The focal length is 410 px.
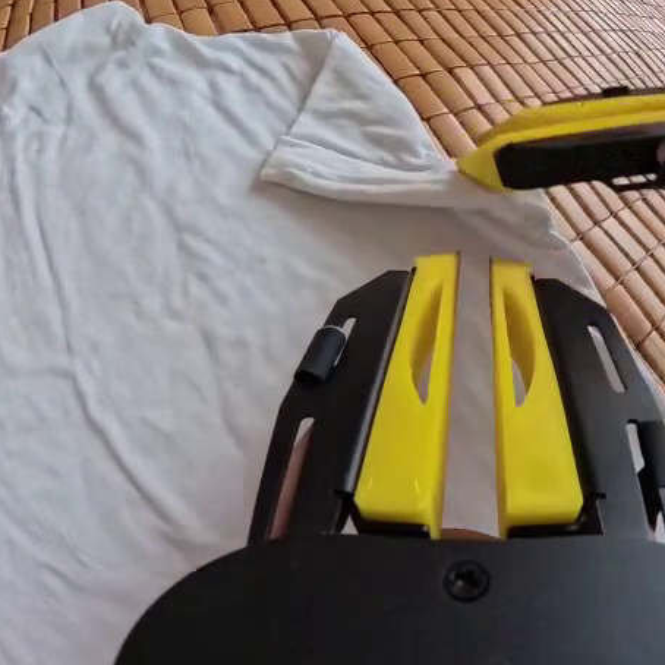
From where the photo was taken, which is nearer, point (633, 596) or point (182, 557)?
point (633, 596)

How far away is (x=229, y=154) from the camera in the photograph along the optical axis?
0.661ft

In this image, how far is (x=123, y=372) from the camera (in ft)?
0.555

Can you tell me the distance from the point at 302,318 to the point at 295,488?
114 mm

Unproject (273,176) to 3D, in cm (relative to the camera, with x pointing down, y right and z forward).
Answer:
(-7.5, -3.3, 20.0)

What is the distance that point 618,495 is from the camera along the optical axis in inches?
2.17

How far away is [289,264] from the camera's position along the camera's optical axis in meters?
0.190

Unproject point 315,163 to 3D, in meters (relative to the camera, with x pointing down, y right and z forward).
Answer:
(-0.085, -0.012, 0.204)

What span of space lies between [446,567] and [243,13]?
0.320m

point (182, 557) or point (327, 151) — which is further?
point (327, 151)

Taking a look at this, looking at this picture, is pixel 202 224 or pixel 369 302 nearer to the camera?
pixel 369 302

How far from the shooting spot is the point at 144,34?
0.208m

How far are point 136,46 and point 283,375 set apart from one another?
0.701ft

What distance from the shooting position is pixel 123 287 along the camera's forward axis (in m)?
0.179

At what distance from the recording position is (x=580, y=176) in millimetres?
124

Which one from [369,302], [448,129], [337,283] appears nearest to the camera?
[369,302]

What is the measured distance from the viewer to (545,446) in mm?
67

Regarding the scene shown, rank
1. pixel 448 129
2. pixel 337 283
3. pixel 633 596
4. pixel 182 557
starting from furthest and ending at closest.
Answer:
pixel 448 129, pixel 337 283, pixel 182 557, pixel 633 596

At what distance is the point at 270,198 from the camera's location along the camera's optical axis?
198mm

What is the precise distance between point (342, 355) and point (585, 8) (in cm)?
52.4

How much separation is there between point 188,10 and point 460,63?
8.10 inches

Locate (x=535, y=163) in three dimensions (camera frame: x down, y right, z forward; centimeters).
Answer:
(-6.4, 7.4, 13.2)

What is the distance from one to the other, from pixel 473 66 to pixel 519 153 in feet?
0.576
